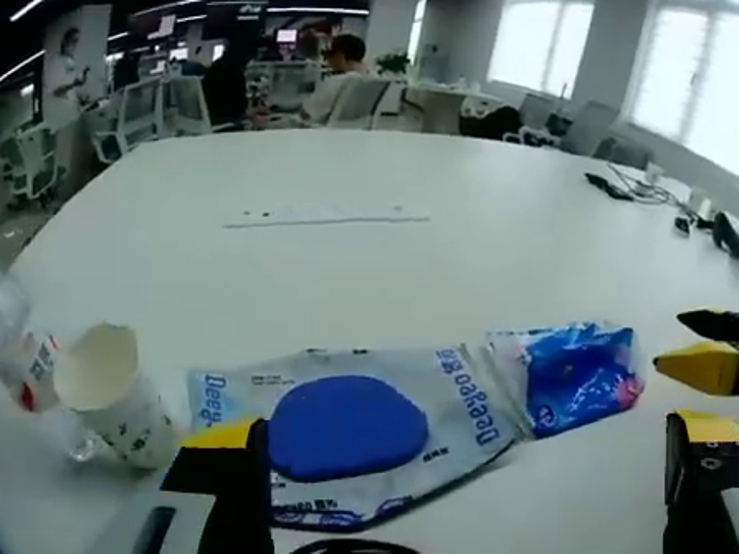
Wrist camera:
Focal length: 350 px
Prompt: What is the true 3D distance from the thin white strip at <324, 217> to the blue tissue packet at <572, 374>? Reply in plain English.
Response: It comes to 37.4 cm.

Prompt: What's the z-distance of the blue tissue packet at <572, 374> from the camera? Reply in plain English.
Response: It's about 24.7 cm away.

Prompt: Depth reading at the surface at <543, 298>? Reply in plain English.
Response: 36.2 cm or so.

